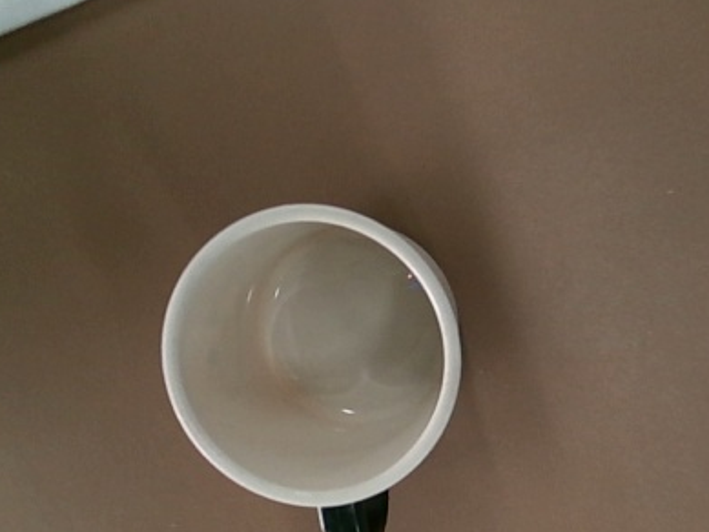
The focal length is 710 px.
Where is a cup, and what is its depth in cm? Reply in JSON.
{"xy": [314, 343], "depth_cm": 30.7}
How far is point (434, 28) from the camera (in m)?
0.286
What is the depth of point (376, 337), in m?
0.305
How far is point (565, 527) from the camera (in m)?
0.309
